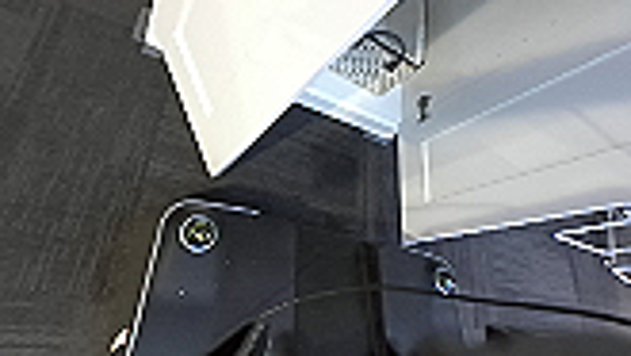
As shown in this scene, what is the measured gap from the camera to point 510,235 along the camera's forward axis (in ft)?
4.544

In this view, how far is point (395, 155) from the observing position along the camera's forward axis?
1.206 m

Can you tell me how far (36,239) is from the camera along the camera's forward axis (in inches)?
23.93

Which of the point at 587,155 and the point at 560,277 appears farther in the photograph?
the point at 560,277

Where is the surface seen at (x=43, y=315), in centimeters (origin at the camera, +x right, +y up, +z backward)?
(-47.0, -23.9, -58.2)

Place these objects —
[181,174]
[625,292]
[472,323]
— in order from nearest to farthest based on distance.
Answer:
[181,174]
[472,323]
[625,292]

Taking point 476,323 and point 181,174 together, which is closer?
point 181,174

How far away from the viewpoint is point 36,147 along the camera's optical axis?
648 millimetres

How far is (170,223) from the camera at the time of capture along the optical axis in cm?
48.9

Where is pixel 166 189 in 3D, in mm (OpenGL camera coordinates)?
(-331, -26, -759)

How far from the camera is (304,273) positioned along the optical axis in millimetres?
620

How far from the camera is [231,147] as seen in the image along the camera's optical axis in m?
0.645

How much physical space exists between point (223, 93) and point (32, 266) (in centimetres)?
45.4

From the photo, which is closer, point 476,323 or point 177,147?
point 177,147

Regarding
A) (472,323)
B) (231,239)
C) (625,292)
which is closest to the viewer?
(231,239)

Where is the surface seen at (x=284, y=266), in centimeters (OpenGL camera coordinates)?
(-5.1, -14.6, -56.7)

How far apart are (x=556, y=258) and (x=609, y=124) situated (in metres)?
1.132

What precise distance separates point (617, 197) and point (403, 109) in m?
0.618

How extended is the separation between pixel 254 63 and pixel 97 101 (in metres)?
0.440

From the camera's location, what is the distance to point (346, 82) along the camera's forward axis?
1.054 metres

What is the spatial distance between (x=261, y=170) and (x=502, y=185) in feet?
1.918

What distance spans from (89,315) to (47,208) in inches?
8.41

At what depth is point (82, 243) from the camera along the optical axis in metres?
0.644
